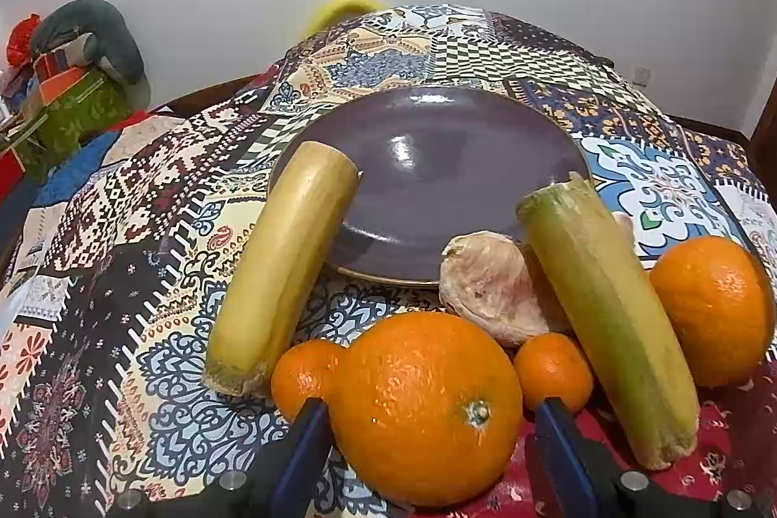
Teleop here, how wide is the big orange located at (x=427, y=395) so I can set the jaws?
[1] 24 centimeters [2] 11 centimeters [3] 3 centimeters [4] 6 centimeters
[4]
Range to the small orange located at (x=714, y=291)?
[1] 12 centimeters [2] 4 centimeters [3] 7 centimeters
[1]
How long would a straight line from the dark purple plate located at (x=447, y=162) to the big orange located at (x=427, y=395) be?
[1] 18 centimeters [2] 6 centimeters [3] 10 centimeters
[1]
